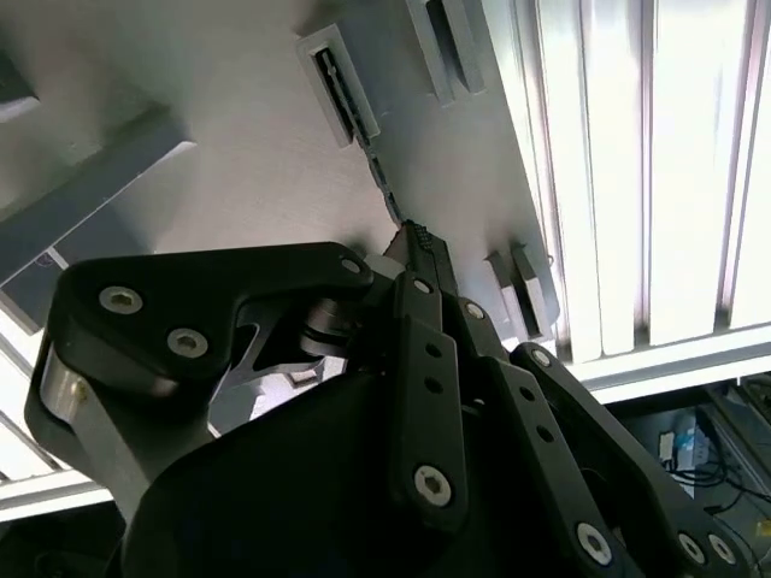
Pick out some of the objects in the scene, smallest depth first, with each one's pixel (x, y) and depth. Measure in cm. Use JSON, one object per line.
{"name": "gray rectangular bar", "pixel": [429, 42], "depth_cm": 14.1}
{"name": "gray rectangular bar", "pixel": [153, 137], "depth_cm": 16.5}
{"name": "gray metal plate", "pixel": [266, 165], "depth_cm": 18.6}
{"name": "gray rectangular bar", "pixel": [527, 282], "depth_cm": 18.8}
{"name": "gray rectangular bar", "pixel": [500, 269], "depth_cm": 19.9}

